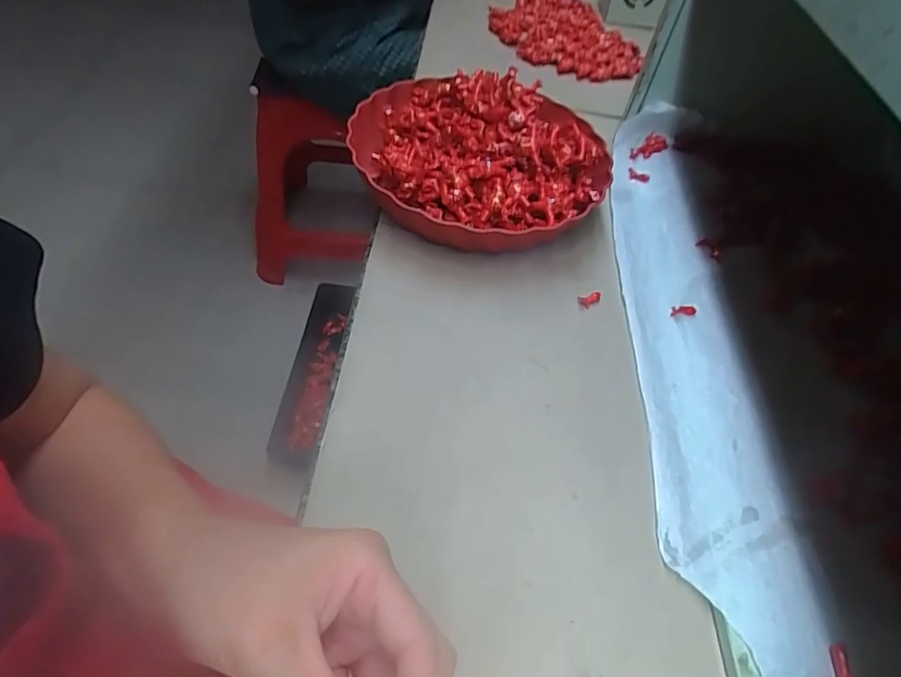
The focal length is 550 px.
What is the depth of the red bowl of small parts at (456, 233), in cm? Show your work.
Edge pixels: (345, 141), (608, 192)
Actual size ~ 25.2 cm
Size in the image = sqrt((608 - 345)**2 + (192 - 141)**2) = 268 px
Depth = focal length * actual size / size in the image = 550 * 25.2 / 268 = 51.7 cm
